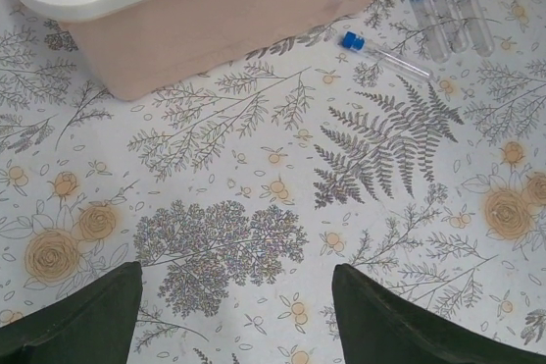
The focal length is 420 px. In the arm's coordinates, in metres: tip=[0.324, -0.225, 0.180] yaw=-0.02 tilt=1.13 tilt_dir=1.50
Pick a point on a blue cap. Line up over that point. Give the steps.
Blue cap: pixel (353, 42)
Where the gripper would land: (218, 301)
Offset right in the image ≈ 0.114 m
Offset up in the image ≈ 0.220 m
Image right, in the arm's axes = (cos(yaw), sin(yaw)) = (cos(-0.02), sin(-0.02)) = (1.000, -0.020)
Image up, in the arm's axes = (-sin(yaw), cos(yaw)) = (0.020, 1.000)
Move = offset right × image right + offset up × image up = 0.114 × (1.000, -0.020) + 0.220 × (0.020, 1.000) = (0.118, 0.218) m
New position = tip + move = (0.324, -0.225) + (0.118, 0.218) = (0.442, -0.007) m
Length of the move = √(0.118² + 0.218²) = 0.248 m
Lined up already (within 0.02 m)? 0.248 ≥ 0.02, so no
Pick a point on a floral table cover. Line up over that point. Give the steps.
Floral table cover: pixel (292, 165)
Where the gripper would land: (218, 301)
Offset right in the image ≈ 0.059 m
Offset up in the image ≈ 0.108 m
Image right, in the arm's axes = (cos(yaw), sin(yaw)) = (cos(-0.02), sin(-0.02)) = (1.000, -0.020)
Image up, in the arm's axes = (-sin(yaw), cos(yaw)) = (0.020, 1.000)
Move = offset right × image right + offset up × image up = 0.059 × (1.000, -0.020) + 0.108 × (0.020, 1.000) = (0.061, 0.107) m
New position = tip + move = (0.324, -0.225) + (0.061, 0.107) = (0.385, -0.118) m
Length of the move = √(0.061² + 0.107²) = 0.123 m
Lined up already (within 0.02 m)? 0.123 ≥ 0.02, so no
